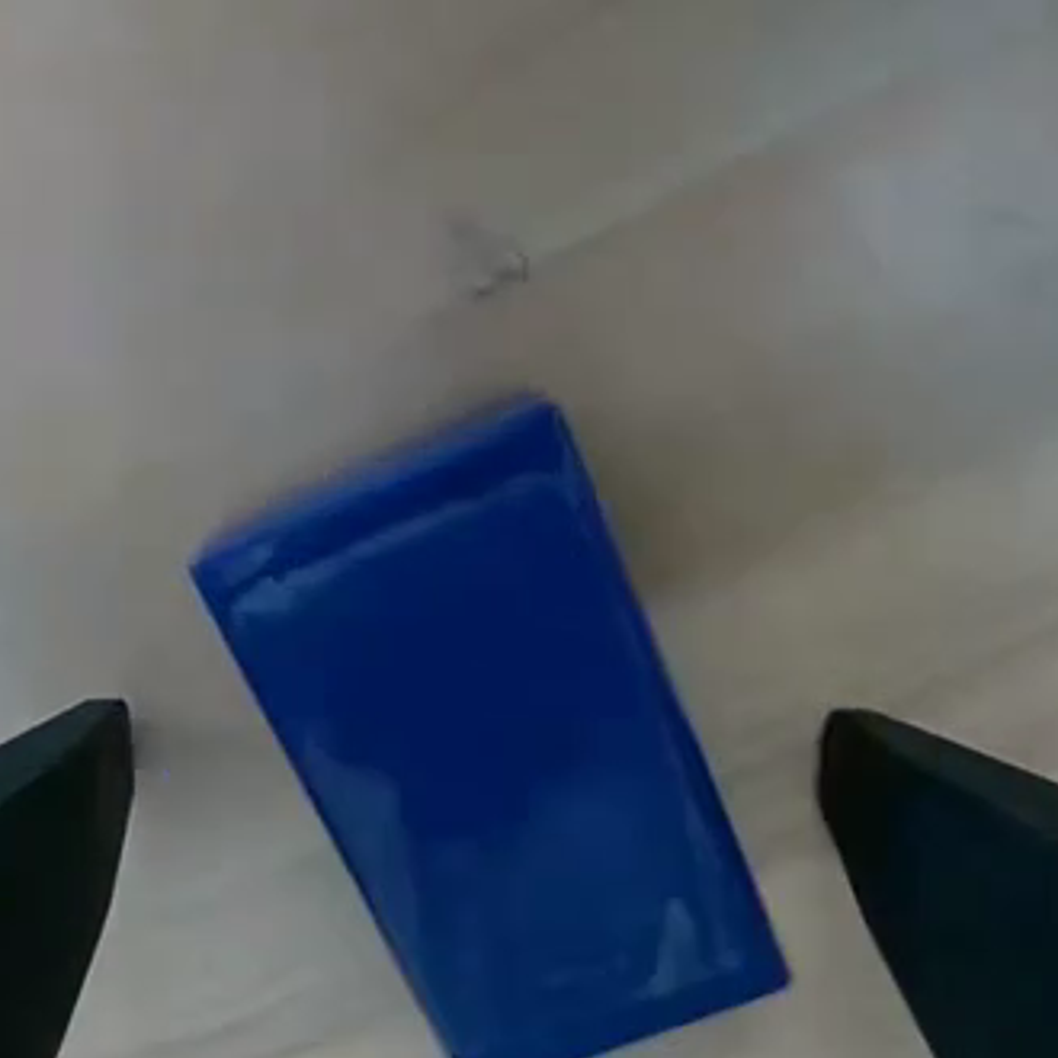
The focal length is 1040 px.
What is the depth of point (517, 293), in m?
0.09
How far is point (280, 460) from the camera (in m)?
0.10
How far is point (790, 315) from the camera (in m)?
0.09
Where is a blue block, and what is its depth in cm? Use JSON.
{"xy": [488, 787], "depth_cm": 9.0}
